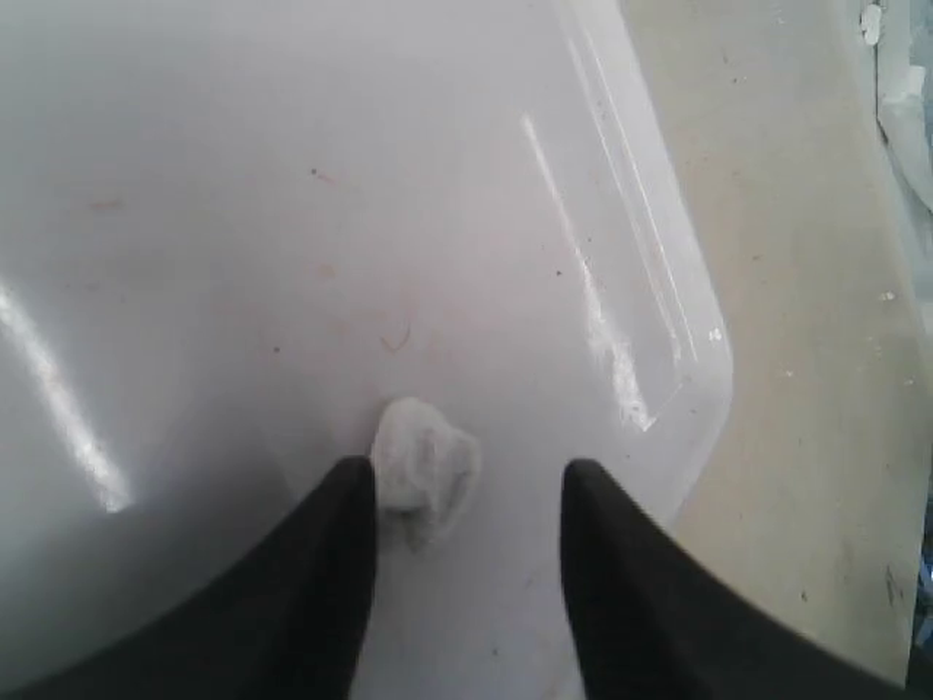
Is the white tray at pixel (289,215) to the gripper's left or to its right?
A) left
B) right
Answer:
A
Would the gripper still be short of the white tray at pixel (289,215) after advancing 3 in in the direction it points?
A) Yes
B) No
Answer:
B
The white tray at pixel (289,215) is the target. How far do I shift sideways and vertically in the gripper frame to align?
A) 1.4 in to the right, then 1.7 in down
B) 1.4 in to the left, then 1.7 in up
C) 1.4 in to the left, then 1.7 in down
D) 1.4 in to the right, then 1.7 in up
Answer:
B
